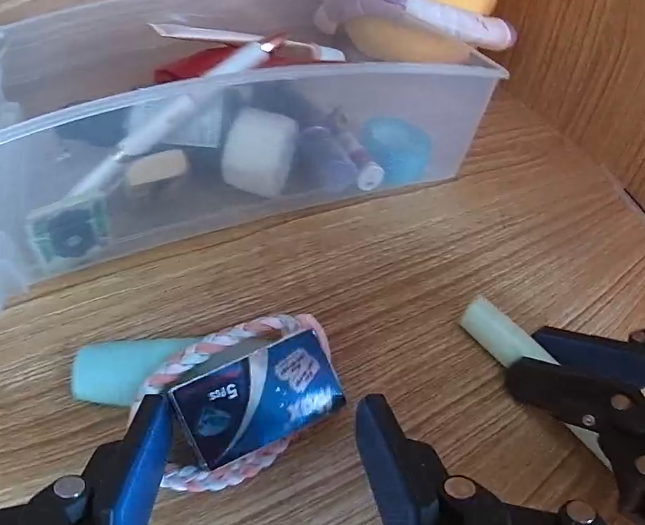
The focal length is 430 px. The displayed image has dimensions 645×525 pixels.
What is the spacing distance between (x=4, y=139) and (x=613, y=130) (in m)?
0.40

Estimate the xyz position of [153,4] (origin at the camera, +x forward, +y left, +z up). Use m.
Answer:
(0.219, 0.099, 0.165)

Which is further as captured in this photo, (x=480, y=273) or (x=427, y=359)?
(x=480, y=273)

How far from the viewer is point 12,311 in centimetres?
14.1

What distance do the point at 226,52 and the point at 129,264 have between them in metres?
0.15

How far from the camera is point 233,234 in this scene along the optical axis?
187 millimetres

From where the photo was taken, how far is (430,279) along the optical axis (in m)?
0.19

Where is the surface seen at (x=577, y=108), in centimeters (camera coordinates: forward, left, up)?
(31.5, -23.0, 13.9)

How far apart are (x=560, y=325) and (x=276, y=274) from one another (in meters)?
0.14

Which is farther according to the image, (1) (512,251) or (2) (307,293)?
(1) (512,251)

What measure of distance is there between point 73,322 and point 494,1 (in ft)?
1.19

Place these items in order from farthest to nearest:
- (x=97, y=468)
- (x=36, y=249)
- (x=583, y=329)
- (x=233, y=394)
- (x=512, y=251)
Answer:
1. (x=512, y=251)
2. (x=583, y=329)
3. (x=36, y=249)
4. (x=233, y=394)
5. (x=97, y=468)

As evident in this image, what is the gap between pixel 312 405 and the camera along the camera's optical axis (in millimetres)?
118

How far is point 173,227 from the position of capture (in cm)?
17.0

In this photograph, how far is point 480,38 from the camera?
266 millimetres

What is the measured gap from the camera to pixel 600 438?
0.370 feet

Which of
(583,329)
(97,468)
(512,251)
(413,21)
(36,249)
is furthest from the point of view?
(413,21)

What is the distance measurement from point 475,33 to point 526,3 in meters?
0.12

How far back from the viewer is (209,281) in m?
0.17

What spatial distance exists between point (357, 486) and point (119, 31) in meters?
0.28

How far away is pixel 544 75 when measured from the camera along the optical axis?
0.33 meters

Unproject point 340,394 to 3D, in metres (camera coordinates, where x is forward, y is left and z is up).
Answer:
(0.123, -0.006, -0.039)
